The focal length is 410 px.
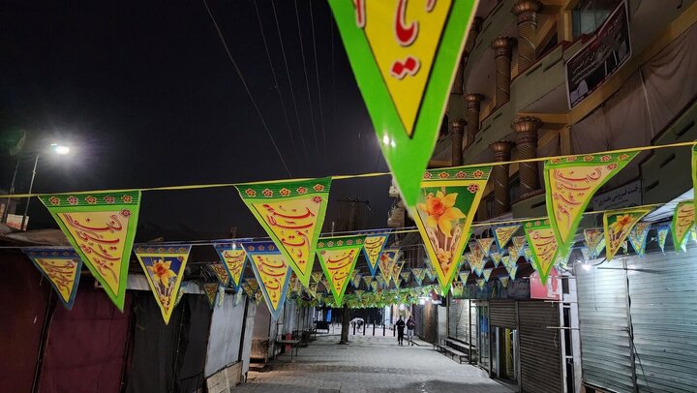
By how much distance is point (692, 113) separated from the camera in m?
6.59

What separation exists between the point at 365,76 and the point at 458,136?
23.9 m

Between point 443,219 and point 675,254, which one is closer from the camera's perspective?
point 443,219

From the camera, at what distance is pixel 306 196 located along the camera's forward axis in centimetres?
501

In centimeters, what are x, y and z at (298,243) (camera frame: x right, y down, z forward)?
(-63, 59, 516)

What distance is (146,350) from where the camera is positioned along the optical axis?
30.7 feet

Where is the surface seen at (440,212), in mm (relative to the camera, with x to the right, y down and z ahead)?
(1139, 197, 5066)

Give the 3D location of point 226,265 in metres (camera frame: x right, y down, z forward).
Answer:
(-2.72, 1.54, 9.15)

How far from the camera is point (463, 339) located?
25.2m

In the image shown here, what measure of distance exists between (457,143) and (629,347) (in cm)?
1626

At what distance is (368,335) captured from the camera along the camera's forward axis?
4378 cm

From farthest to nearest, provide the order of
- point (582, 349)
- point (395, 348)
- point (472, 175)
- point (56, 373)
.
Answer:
point (395, 348) → point (582, 349) → point (56, 373) → point (472, 175)

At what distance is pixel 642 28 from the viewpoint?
9141 mm

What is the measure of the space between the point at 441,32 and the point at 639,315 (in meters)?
10.5

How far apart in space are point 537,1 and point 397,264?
11.6 metres

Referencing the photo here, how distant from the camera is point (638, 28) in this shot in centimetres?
914

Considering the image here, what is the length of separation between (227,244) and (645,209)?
8006mm

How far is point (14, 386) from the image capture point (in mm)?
6184

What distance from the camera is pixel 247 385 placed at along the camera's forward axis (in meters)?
15.6

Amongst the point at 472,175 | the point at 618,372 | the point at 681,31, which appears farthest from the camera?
the point at 618,372

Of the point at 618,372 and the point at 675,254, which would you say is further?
the point at 618,372

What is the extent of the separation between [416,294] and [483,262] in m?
21.5

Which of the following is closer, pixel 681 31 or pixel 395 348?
pixel 681 31
